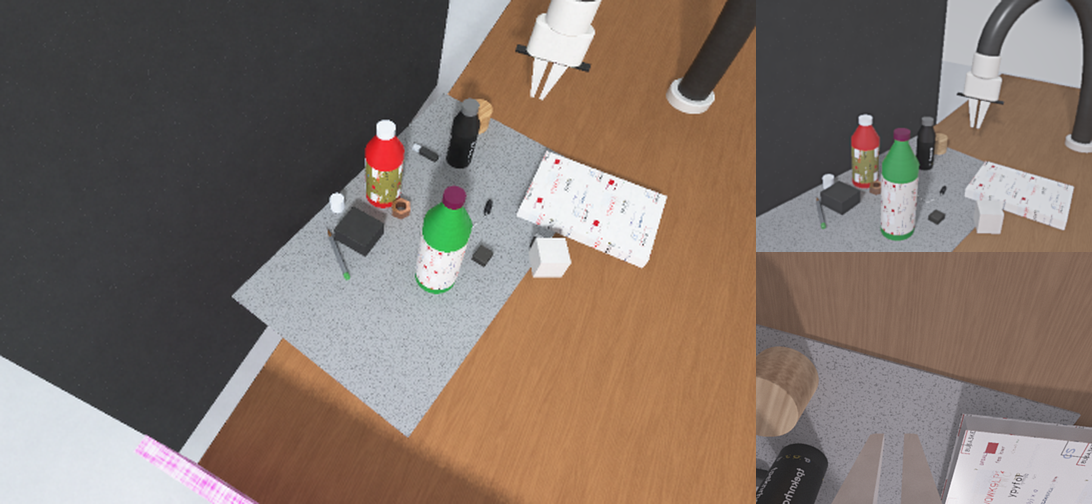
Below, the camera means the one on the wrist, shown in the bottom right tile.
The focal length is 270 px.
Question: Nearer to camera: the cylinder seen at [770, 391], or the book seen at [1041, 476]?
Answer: the cylinder

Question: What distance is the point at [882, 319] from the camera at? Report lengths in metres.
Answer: 0.203m

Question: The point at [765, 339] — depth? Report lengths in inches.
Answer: 8.2in

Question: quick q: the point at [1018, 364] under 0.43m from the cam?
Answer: yes

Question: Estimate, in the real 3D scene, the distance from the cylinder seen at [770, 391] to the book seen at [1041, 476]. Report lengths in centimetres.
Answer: 23.9cm

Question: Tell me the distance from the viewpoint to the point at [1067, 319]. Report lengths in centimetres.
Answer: 20.5cm

